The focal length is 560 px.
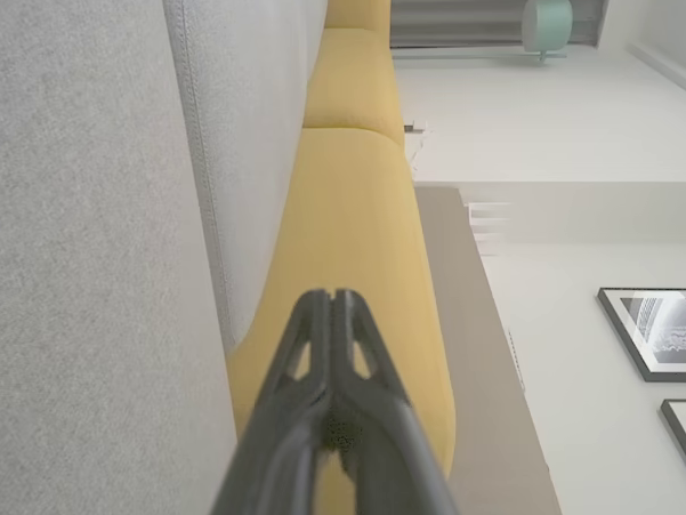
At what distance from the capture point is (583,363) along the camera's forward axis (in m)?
1.723

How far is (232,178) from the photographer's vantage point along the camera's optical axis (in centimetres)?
69.1

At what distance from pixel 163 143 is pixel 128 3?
0.281ft

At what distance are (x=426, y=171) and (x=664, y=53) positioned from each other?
7.324ft

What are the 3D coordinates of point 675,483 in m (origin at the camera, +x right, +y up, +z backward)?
(0.818, -0.558, -1.370)

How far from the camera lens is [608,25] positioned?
3645mm

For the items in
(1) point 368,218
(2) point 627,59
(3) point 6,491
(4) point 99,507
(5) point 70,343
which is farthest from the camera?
(2) point 627,59

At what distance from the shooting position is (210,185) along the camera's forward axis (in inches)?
25.51

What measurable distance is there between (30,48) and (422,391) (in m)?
0.768

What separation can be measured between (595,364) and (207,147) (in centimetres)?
149.6

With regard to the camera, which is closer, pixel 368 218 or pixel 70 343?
pixel 70 343

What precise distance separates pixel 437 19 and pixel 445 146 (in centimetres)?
170.7

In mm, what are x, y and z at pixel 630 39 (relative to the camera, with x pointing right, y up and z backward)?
(1900, 1445, -3691)

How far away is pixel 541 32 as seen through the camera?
10.392 feet

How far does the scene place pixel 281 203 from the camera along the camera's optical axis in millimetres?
1050

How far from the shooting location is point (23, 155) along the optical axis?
0.674 ft

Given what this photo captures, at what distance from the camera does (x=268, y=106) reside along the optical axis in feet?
2.762

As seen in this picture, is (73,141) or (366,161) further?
(366,161)

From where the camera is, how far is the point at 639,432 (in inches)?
59.22

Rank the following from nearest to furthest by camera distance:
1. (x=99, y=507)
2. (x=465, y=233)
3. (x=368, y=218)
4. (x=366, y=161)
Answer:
(x=99, y=507) < (x=368, y=218) < (x=366, y=161) < (x=465, y=233)

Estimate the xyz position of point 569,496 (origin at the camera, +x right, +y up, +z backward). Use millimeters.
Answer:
(542, -574, -1339)

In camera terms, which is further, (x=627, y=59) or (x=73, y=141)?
(x=627, y=59)

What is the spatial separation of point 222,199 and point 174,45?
188mm
